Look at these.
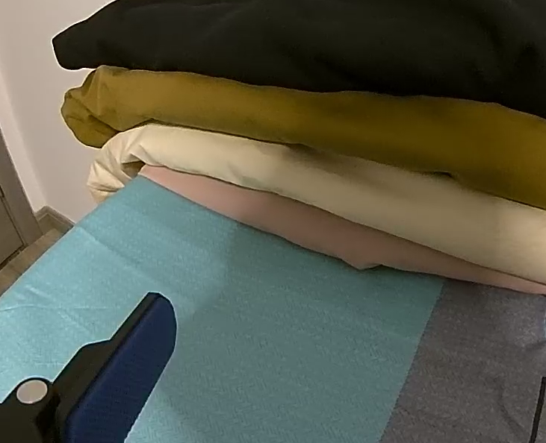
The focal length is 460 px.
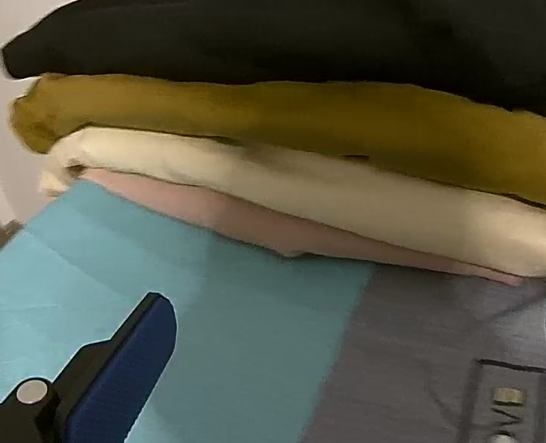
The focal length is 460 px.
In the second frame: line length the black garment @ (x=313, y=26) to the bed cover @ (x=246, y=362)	6.8 inches
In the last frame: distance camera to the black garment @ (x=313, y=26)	8.7 inches
